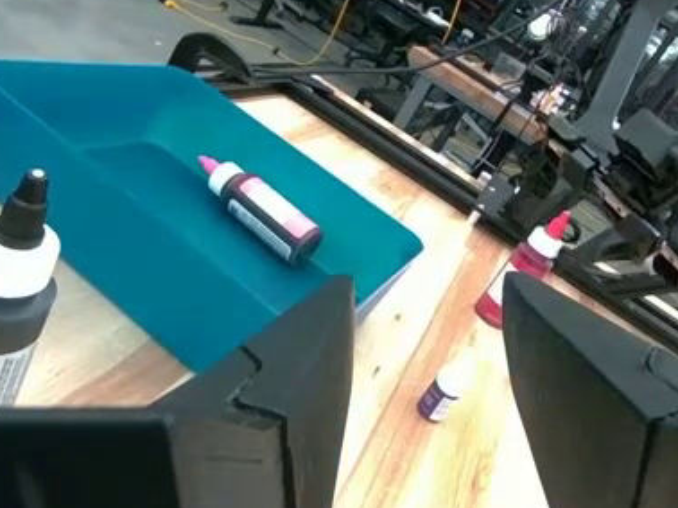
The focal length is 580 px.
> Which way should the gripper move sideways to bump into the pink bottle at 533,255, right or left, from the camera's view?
right
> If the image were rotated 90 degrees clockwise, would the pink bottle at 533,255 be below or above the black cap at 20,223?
below
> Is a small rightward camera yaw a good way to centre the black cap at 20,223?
no
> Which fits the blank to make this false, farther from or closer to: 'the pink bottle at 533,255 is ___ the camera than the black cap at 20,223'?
closer to
